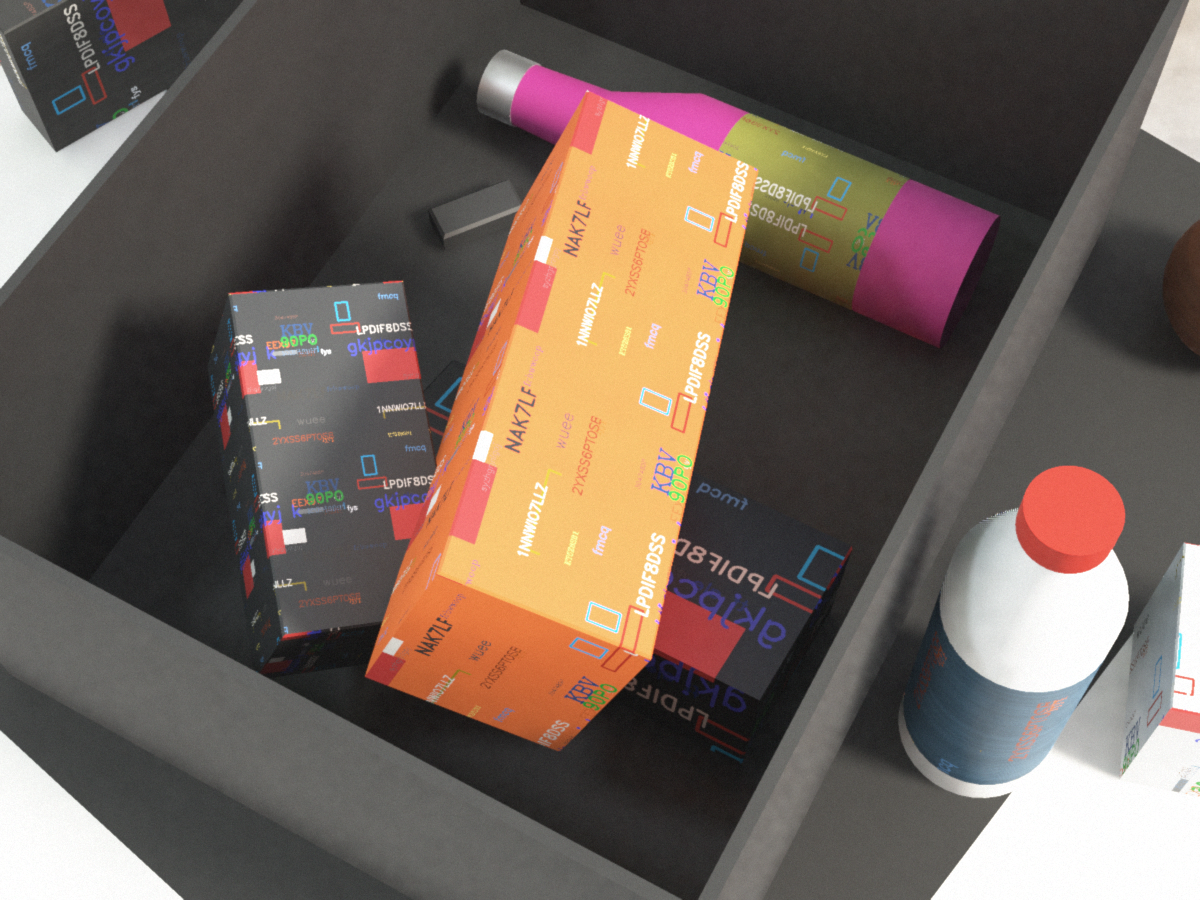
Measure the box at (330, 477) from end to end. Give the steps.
Physical size: about 13.4 cm
Opposite edges: (302, 288), (359, 664)
Apparent size = sqrt((359 - 302)^2 + (664 - 288)^2) = 380 px
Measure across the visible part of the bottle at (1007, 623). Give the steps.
Physical size: about 5.6 cm
Opposite edges: (942, 586), (1095, 673)
Apparent size = sqrt((1095 - 942)^2 + (673 - 586)^2) = 176 px
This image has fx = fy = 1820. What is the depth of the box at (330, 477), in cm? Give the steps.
Depth = focal length * physical size / apparent size = 1820 * 13.4 / 380 = 64.2 cm
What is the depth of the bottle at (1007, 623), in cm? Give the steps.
Depth = focal length * physical size / apparent size = 1820 * 5.6 / 176 = 57.9 cm
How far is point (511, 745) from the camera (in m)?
0.696
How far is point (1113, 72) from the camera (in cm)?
72.1
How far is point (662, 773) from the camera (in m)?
0.690
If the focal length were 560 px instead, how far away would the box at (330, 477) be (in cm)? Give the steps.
Depth = focal length * physical size / apparent size = 560 * 13.4 / 380 = 19.7 cm
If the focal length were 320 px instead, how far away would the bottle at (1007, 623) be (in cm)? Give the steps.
Depth = focal length * physical size / apparent size = 320 * 5.6 / 176 = 10.2 cm
